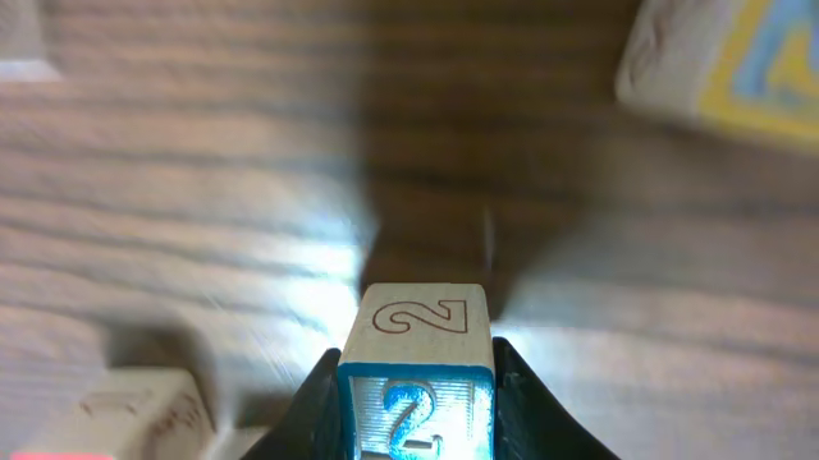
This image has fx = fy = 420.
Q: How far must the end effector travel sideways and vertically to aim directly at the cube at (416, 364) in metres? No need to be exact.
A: You'd go 0.00m to the right and 0.02m up.
